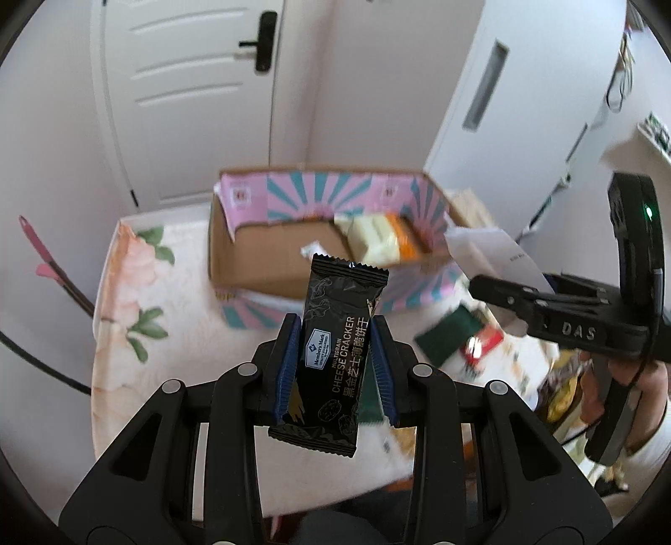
> If you measured from the camera, how much farther would the surface at column 231, row 97 be than the surface at column 411, row 294? No need to be exact.
22 inches
> Which is closest to the camera between the surface at column 362, row 415 and the surface at column 353, row 59?
The surface at column 362, row 415
> How far away does the surface at column 344, row 294 sit from the point where this was shot? No need to be exact.
5 inches
> Tell me how far it is between the surface at column 411, row 294 and the surface at column 479, row 239. No need to be exact.
6 inches
> I want to know how far the surface at column 479, row 239 is from the camera. No need to be exact.
7 inches
